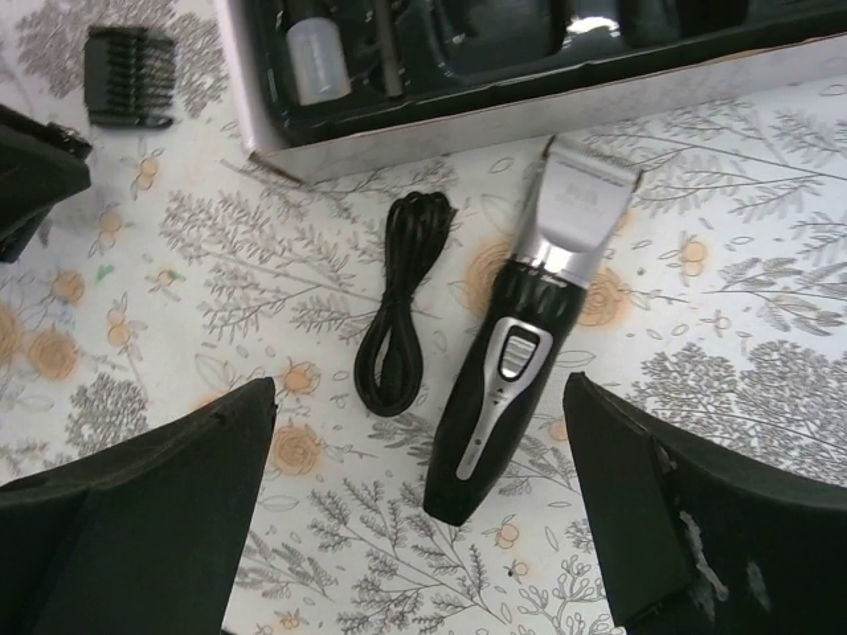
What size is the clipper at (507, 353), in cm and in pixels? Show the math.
True size ≈ 17.8 cm
Endpoints: (435, 516), (597, 155)
Size in the image = sqrt((597 - 435)^2 + (516 - 155)^2) = 396 px
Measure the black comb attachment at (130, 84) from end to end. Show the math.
True size ≈ 4.9 cm
Endpoints: (130, 27), (130, 126)
Size in the image = 126 - 27 = 99 px
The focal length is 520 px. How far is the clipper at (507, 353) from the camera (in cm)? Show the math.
Depth = focal length * true size / size in the image = 520 * 17.8 / 396 = 23.4 cm
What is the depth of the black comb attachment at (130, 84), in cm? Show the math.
Depth = focal length * true size / size in the image = 520 * 4.9 / 99 = 25.7 cm
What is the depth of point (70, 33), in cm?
27.1
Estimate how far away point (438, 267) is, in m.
0.260
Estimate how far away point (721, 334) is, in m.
0.246
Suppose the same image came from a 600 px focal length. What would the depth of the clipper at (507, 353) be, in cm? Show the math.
Depth = focal length * true size / size in the image = 600 * 17.8 / 396 = 27.0 cm
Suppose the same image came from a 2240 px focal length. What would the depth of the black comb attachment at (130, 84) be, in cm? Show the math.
Depth = focal length * true size / size in the image = 2240 * 4.9 / 99 = 110.9 cm
